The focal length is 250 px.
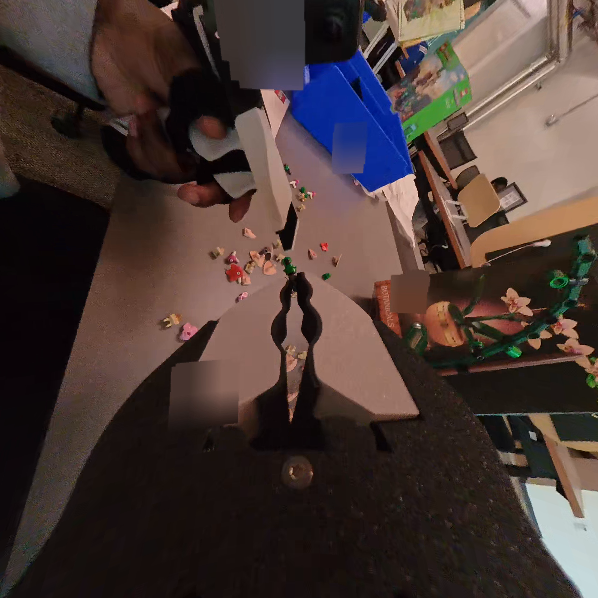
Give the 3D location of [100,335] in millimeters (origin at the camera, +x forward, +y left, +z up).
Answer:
(156, 123, -23)

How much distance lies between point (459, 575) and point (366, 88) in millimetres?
763

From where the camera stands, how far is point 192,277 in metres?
0.211

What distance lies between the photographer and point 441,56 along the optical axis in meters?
0.811

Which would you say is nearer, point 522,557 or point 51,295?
point 522,557

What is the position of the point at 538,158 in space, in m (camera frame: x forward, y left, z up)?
(4.073, -3.881, 2.273)

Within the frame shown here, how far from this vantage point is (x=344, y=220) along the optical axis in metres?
0.468

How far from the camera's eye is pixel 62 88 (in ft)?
0.798

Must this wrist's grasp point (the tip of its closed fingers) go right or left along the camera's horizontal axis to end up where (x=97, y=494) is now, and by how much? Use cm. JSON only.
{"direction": "left", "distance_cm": 3.8}

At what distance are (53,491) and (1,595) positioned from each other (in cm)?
3.5

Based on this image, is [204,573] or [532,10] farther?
[532,10]

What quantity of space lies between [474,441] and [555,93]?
6702mm

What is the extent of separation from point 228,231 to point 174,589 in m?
0.252

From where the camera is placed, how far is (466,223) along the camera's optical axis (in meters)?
2.435

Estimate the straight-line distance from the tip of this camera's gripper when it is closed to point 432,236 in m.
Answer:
2.151

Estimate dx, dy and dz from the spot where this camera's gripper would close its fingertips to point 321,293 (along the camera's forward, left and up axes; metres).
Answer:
(-0.033, -0.011, -0.008)

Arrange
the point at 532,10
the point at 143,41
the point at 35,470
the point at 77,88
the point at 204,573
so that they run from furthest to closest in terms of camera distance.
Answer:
the point at 532,10
the point at 77,88
the point at 143,41
the point at 35,470
the point at 204,573

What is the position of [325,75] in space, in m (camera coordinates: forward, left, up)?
(0.385, -0.041, 0.343)

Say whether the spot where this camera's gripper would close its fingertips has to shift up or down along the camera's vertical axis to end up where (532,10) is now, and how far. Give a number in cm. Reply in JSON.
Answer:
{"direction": "up", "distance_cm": 466.0}

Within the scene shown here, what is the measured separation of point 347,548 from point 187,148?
0.187 m

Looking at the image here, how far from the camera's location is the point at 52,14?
0.469 ft

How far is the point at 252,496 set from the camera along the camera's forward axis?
46 millimetres

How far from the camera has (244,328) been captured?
0.297ft

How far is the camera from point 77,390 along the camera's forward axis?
0.140m

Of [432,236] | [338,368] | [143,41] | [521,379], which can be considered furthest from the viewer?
[432,236]

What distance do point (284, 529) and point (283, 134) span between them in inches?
18.73

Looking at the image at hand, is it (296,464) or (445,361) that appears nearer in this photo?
(296,464)
